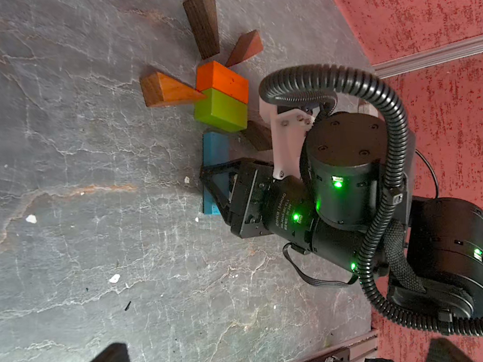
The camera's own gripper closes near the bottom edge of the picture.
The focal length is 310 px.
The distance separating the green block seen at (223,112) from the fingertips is 29 cm.
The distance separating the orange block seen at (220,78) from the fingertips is 31 cm.
